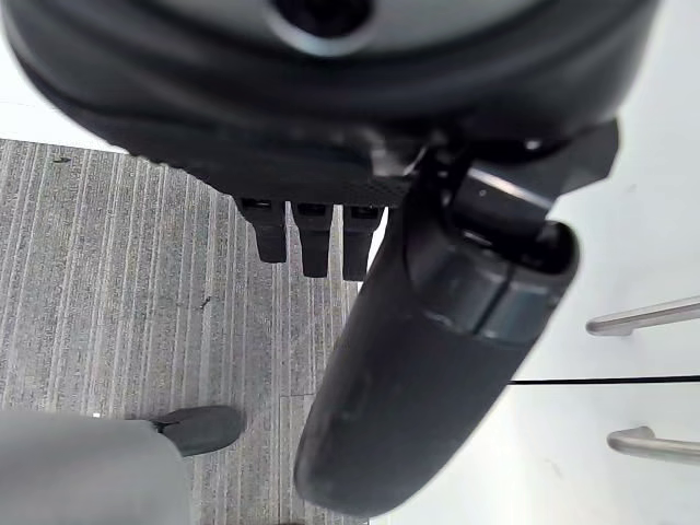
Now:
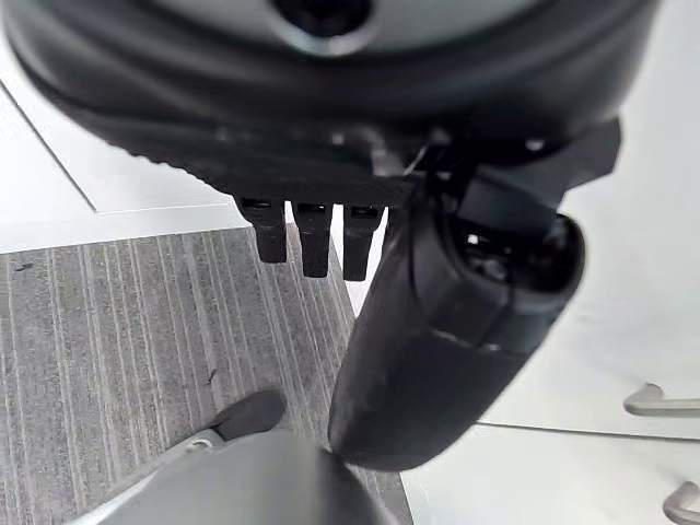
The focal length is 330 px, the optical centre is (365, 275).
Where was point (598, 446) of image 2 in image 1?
[557, 391]
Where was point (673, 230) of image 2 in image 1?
[668, 140]
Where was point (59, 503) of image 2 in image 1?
[33, 380]
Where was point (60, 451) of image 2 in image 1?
[48, 332]
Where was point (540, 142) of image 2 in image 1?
on the gripper
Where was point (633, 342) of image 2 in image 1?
[611, 270]
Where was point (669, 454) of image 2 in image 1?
[627, 390]
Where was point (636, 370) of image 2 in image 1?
[608, 299]
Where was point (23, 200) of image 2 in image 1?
hidden
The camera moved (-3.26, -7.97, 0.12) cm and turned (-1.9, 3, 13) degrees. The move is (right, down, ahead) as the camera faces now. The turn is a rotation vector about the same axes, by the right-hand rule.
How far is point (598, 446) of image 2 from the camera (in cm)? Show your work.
Match in image 1: (557, 391)
Lens distortion: small
Corrected for the turn = (557, 391) rotated by (1.9, -3, -13) degrees = (552, 333)
Parallax in y = 333 − 446 = -113 px
Pixels from centre = 333 − 275 = 58 px
Depth = (focal length × move down − pixels from centre × move ahead) ÷ parallax = (330 × (-7.97) − 58 × 0.12) ÷ (-113) = (-2630.1 − 6.96) ÷ (-113) = -2637.06 ÷ (-113) = 23.3 cm
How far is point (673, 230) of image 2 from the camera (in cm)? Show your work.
Match in image 1: (668, 140)
Lens distortion: small
Corrected for the turn = (668, 140) rotated by (1.9, -3, -13) degrees = (605, 72)
Parallax in y = 72 − 230 = -158 px
Pixels from centre = 72 − 275 = -203 px
Depth = (focal length × move down − pixels from centre × move ahead) ÷ parallax = (330 × (-7.97) − (-203) × 0.12) ÷ (-158) = (-2630.1 − (-24.36)) ÷ (-158) = -2605.74 ÷ (-158) = 16.5 cm
